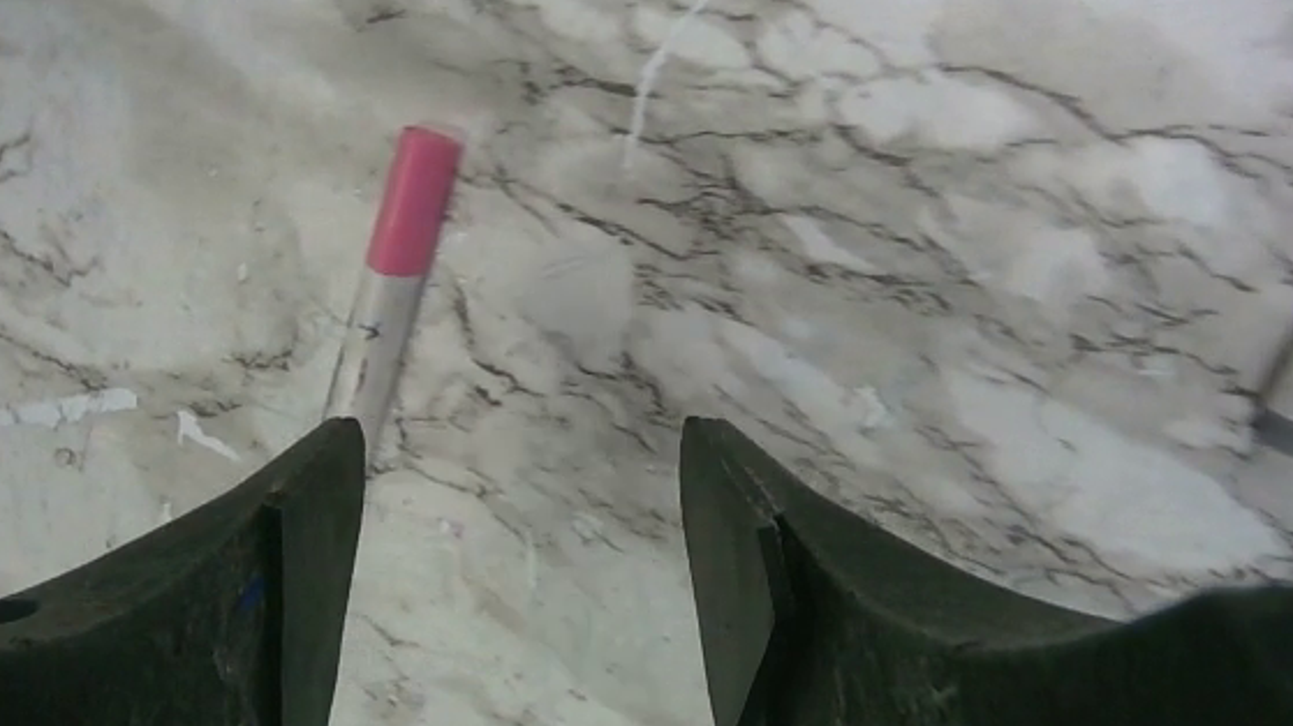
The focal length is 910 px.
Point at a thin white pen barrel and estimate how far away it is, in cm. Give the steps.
Location: (387, 301)
Opposite edges: (341, 351), (399, 367)
Size in pixels = sqrt((399 - 341)^2 + (367 - 351)^2) = 60 px
Actual size ≈ 1.4 cm
Depth = focal length * actual size / size in pixels = 910 * 1.4 / 60 = 21.2 cm
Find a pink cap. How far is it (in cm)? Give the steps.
Location: (424, 169)
Opposite edges: (395, 275), (433, 130)
Size in pixels = sqrt((433 - 395)^2 + (275 - 130)^2) = 150 px
Actual size ≈ 3.1 cm
Depth = focal length * actual size / size in pixels = 910 * 3.1 / 150 = 18.8 cm
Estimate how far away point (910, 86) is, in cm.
17.4
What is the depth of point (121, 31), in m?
0.199
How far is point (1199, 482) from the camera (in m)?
0.185
